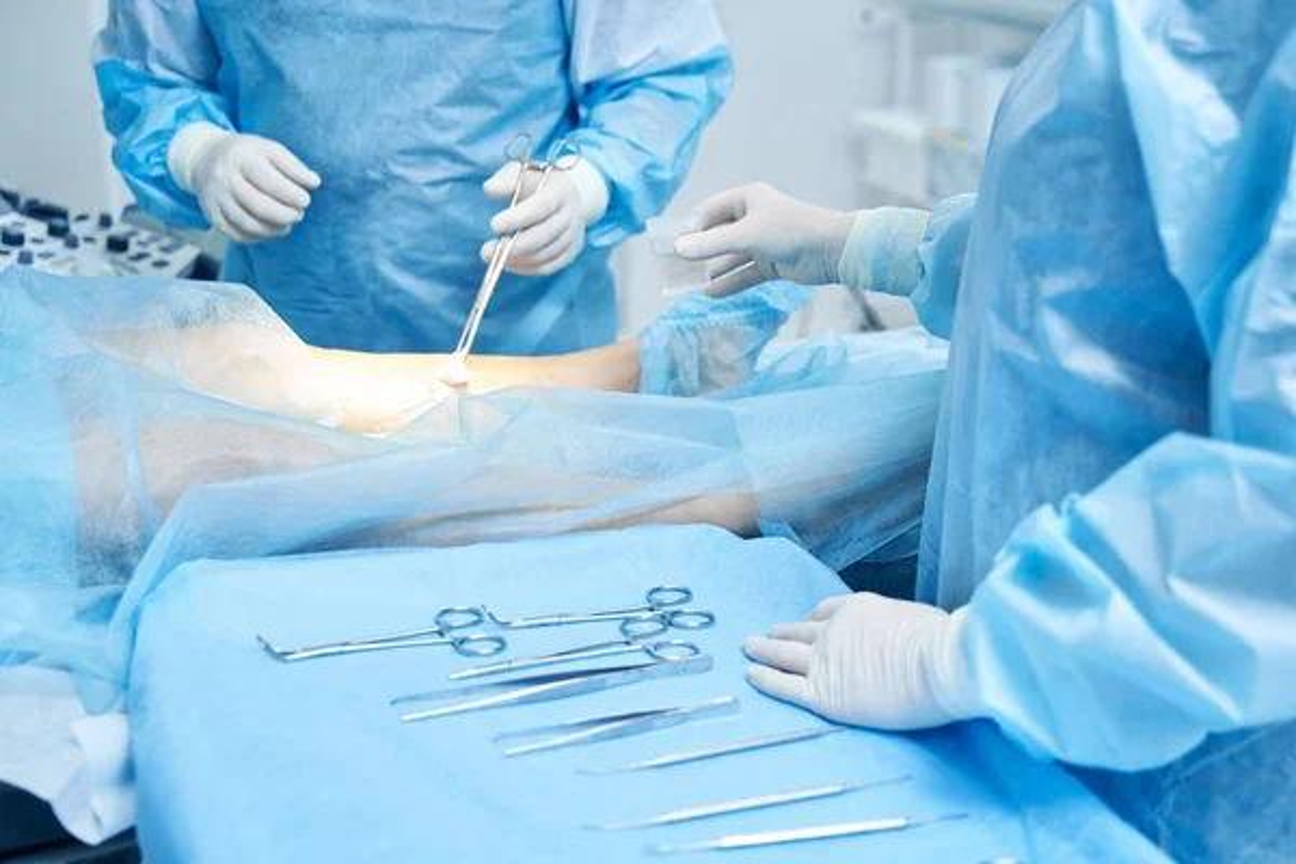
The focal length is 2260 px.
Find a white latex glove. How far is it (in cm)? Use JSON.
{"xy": [869, 664], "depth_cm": 142.4}
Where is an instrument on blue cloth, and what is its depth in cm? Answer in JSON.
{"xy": [754, 802], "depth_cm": 134.6}
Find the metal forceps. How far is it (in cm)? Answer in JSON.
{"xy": [547, 685], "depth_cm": 146.1}
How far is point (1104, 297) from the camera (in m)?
1.39
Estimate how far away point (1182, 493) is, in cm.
130.1
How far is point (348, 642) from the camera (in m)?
1.51
